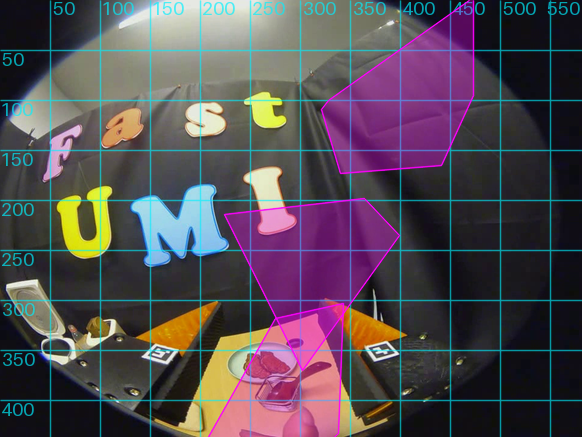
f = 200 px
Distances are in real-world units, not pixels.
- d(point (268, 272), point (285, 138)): 69.1 centimeters
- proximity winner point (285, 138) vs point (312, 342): point (312, 342)
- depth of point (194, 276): 64.9 centimeters
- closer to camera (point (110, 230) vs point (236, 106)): point (110, 230)
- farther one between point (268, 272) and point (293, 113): point (293, 113)
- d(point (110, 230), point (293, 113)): 107.5 centimeters
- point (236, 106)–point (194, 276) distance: 91.1 centimeters
